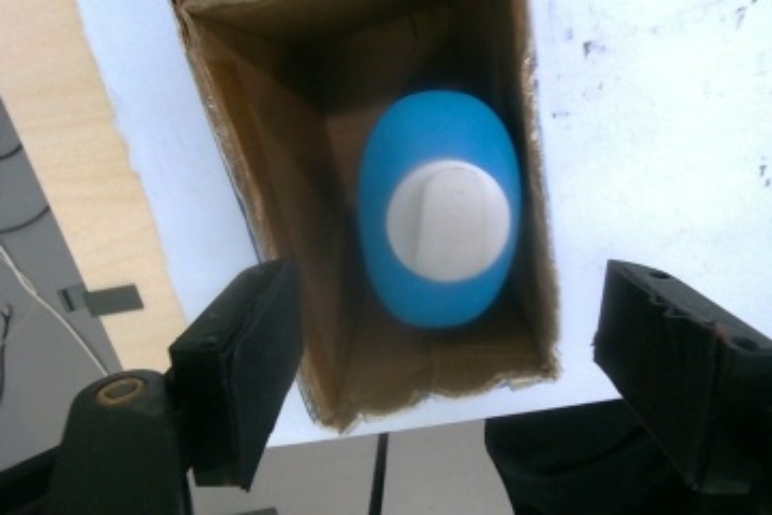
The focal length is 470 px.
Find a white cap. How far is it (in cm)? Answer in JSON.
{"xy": [449, 209], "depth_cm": 12.4}
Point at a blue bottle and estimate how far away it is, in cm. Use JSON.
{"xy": [438, 174], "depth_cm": 12.1}
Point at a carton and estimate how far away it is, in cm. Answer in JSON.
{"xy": [414, 41], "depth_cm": 28.6}
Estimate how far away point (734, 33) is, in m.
0.279
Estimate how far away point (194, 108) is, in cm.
30.8
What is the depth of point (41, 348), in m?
1.109
